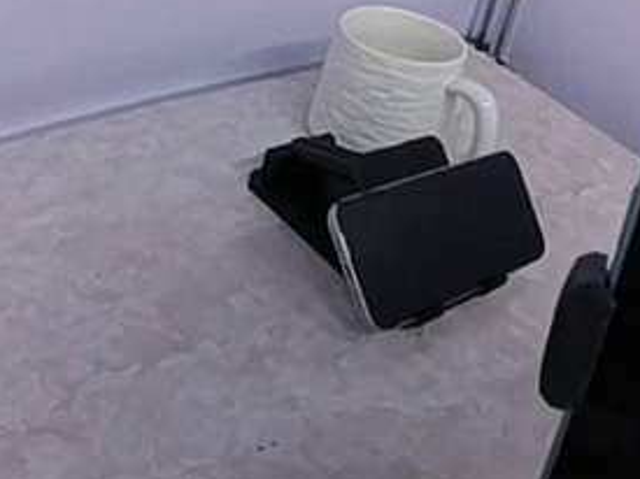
Seen from the camera, pixel (143, 452) lies at a depth of 35.0 centimetres.
Relative to the camera, the white mug at (401, 89) sits at a depth of 51.9 centimetres.
Of pixel (122, 177) and pixel (350, 233), the shallower in depth is pixel (350, 233).
The distance from the camera to pixel (236, 463) is 35.3 centimetres.
The range from the camera to the low black holder at (317, 170) is 50.8 centimetres.
The estimated depth of pixel (624, 329) from the camera is 13.9 centimetres.
Pixel (450, 49) lies at roughly 55.7 centimetres from the camera.
